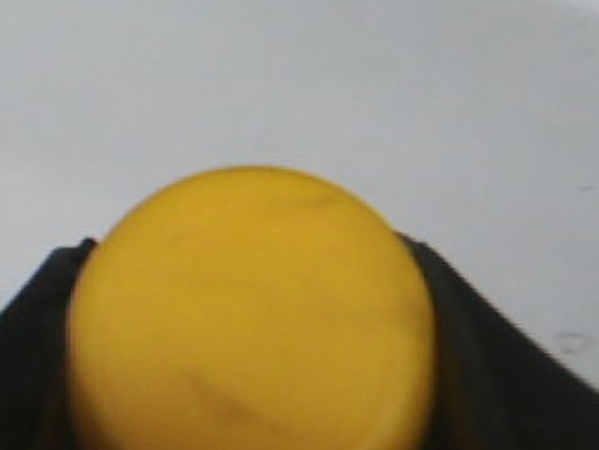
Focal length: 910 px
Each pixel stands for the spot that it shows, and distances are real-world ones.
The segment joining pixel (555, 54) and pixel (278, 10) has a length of 8.2 cm.
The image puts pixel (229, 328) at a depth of 9.4 cm.
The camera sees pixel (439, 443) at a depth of 9.9 cm.
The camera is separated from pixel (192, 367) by 9.2 cm.
